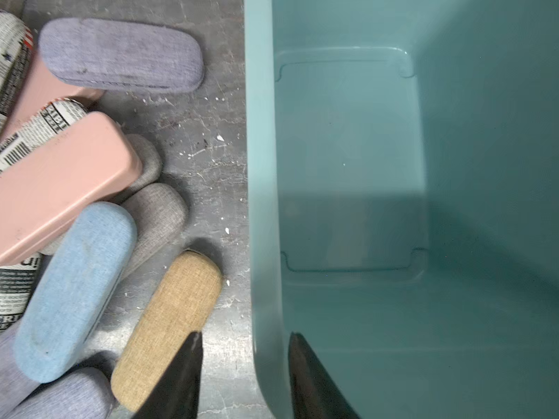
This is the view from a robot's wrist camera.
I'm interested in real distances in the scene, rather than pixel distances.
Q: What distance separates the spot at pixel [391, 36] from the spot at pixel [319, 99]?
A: 10.3 cm.
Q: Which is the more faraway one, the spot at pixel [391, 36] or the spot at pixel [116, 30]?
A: The spot at pixel [391, 36].
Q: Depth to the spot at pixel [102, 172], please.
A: 19.7 cm.
